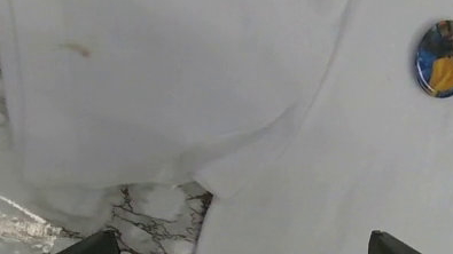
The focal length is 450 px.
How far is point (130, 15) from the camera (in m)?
0.21
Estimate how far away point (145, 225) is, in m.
0.24
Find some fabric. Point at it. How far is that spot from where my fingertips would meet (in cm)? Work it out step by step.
Where the fingertips would meet: pixel (240, 242), depth ~ 14.9 cm
Fabric: pixel (169, 32), depth ~ 21.6 cm
Forward = object depth - fingertip depth = 21.6 - 14.9 = 6.7 cm
Right of the fingertips ~ -3.7 cm
Down from the fingertips ~ -9.3 cm
Straight-line distance = sqrt(forward**2 + right**2 + down**2) = sqrt(6.7**2 + (-3.7)**2 + (-9.3)**2) = 12.0 cm
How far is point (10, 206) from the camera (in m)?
0.21
